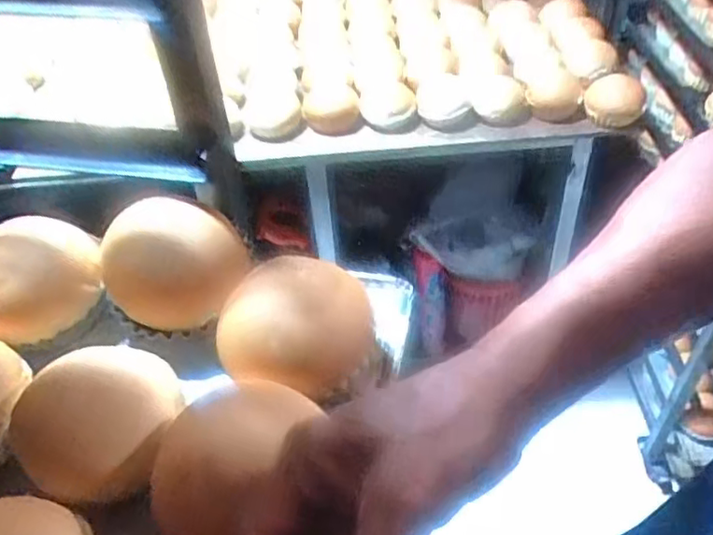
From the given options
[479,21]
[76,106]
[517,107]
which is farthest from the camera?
[76,106]

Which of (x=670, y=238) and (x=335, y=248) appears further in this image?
(x=335, y=248)

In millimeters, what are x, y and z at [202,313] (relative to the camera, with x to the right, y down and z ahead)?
(-98, 30, 406)

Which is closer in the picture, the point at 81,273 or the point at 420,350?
the point at 81,273

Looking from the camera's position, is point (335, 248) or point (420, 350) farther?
point (420, 350)

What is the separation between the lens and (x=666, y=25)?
1.259 metres

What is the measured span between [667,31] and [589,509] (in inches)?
40.92

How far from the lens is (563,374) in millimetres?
295

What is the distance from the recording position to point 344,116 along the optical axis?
42.06 inches

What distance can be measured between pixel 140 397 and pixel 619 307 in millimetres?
252

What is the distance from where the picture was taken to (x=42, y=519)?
0.309m

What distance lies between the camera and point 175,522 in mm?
304

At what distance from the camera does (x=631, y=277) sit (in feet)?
0.952

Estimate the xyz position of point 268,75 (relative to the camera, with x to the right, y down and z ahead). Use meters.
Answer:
(-0.157, -0.343, 1.165)

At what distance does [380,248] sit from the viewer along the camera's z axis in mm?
1434

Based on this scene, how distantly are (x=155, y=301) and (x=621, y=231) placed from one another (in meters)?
0.278

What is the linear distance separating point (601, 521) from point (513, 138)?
919mm

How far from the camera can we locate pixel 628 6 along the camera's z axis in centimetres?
141.7

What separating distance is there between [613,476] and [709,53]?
2.945ft

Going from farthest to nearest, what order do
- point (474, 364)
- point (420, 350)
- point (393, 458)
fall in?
point (420, 350)
point (474, 364)
point (393, 458)

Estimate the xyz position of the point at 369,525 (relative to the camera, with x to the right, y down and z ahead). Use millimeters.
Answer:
(5, 91, 220)

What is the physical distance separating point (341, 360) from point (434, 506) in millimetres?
155

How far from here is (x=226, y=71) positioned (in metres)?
1.180
